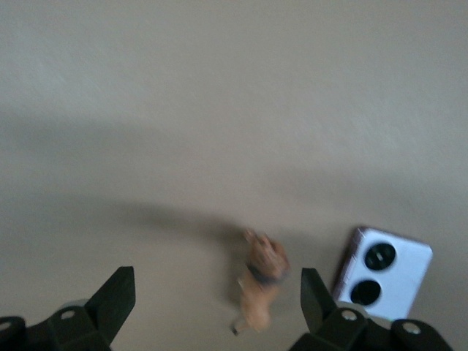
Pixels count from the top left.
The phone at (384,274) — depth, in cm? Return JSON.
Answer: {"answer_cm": 27.5}
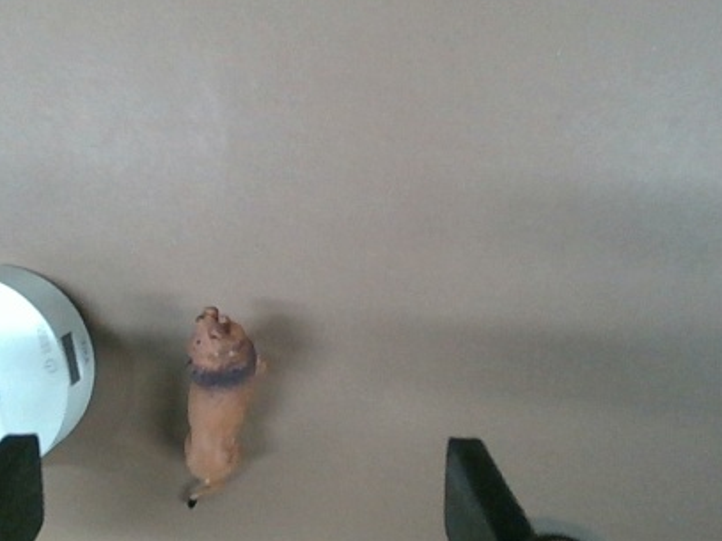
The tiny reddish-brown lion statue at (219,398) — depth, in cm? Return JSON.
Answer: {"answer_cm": 33.1}
